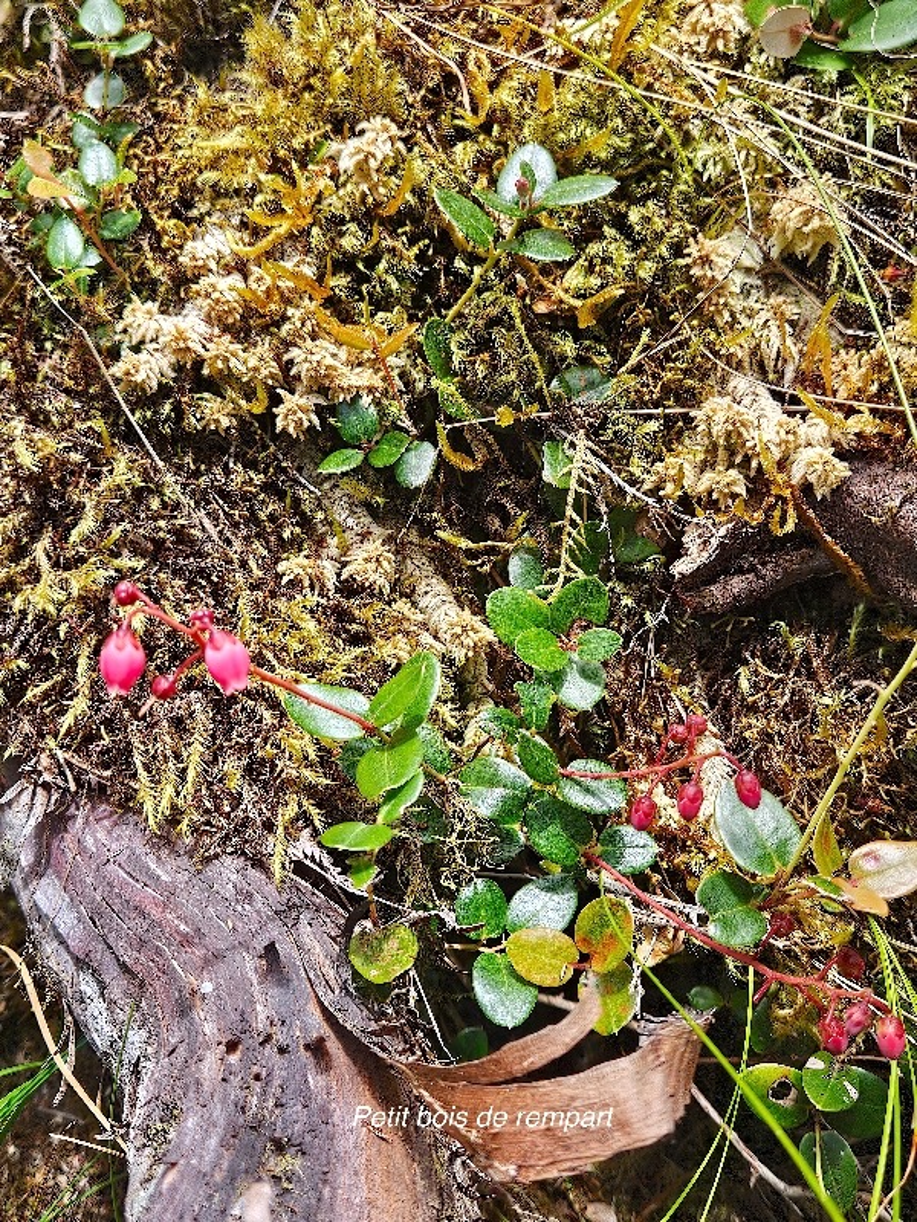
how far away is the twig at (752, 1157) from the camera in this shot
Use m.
0.216

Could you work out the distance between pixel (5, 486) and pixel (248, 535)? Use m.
0.043

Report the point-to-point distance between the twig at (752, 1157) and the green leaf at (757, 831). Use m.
0.064

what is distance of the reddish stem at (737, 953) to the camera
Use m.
0.199

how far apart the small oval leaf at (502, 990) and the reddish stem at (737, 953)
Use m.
0.039

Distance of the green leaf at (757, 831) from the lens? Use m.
0.198

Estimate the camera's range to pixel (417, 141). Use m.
0.212

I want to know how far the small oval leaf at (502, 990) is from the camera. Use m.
0.198

